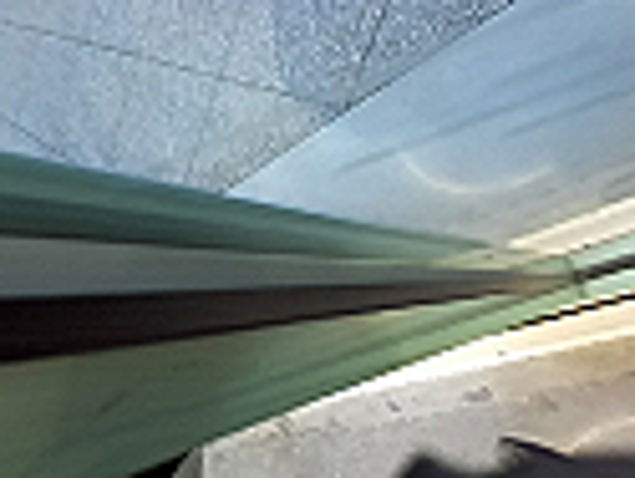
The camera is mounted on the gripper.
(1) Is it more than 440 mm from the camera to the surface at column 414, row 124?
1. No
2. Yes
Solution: 2.
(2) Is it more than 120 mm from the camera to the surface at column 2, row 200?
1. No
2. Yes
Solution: 2.
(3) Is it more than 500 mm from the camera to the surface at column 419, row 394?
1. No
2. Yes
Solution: 2.
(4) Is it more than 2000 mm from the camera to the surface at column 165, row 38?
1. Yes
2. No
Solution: 2.
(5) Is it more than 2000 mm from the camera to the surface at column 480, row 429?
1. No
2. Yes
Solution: 1.
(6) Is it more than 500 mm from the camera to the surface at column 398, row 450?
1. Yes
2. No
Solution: 1.
